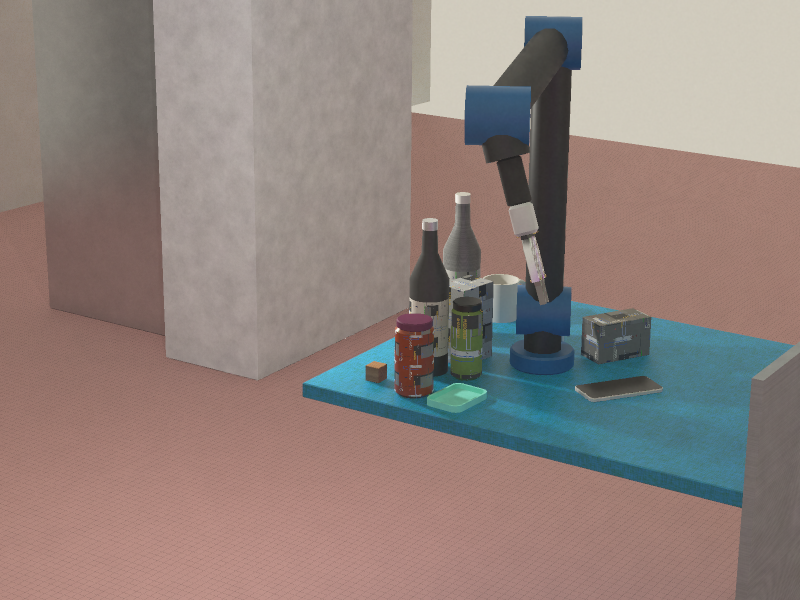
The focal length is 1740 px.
range to the bottle seen at column 432, row 292 = 3.3 metres
range the mug seen at column 504, row 297 to the jar seen at column 466, row 338 = 0.4 metres
d(the bottle seen at column 432, row 292, the block seen at column 376, row 372) = 0.2 metres
